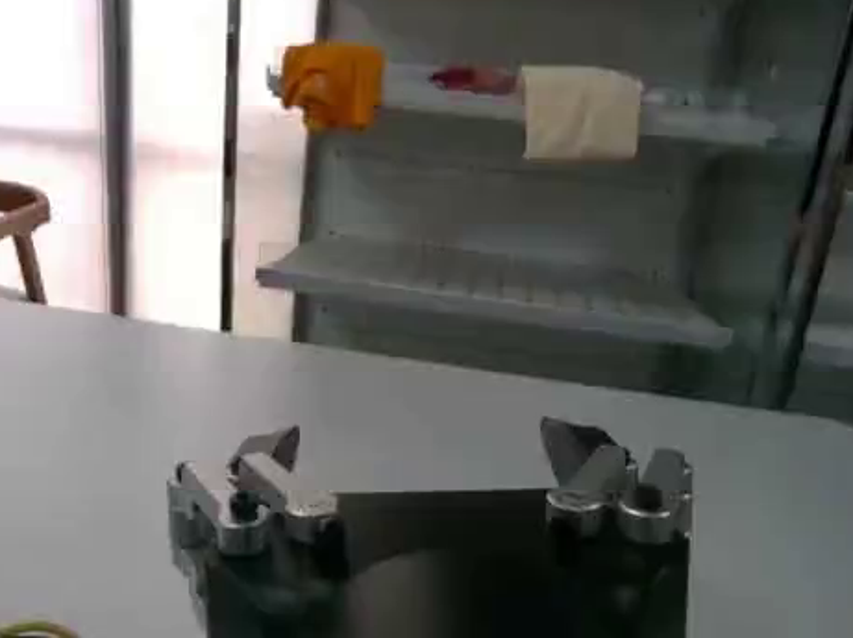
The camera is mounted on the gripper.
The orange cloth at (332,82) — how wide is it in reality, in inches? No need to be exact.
approx. 7 in
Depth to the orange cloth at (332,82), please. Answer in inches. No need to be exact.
approx. 43 in
